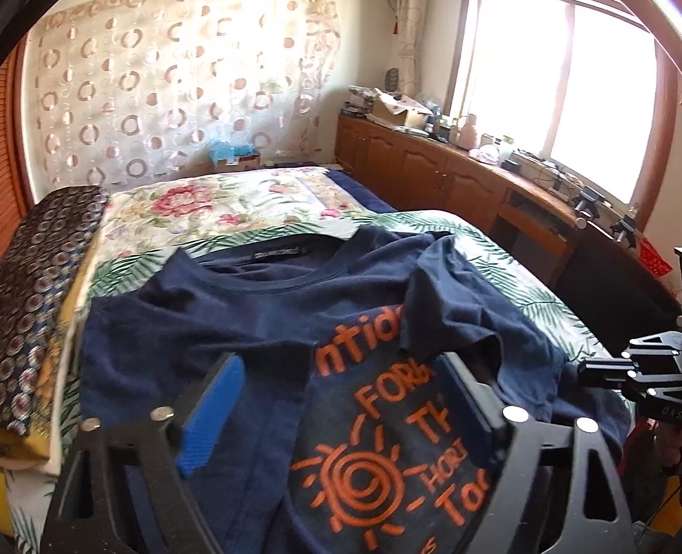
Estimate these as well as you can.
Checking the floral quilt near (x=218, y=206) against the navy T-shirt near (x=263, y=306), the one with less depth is the navy T-shirt.
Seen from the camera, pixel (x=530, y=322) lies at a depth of 24.5 cm.
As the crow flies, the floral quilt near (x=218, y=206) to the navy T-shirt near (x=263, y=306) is 85.0 cm.
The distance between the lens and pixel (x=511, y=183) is 106.3 cm.
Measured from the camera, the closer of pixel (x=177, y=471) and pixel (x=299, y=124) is pixel (x=177, y=471).
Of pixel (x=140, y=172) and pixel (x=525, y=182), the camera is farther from pixel (x=140, y=172).
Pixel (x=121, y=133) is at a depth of 119.1 cm.
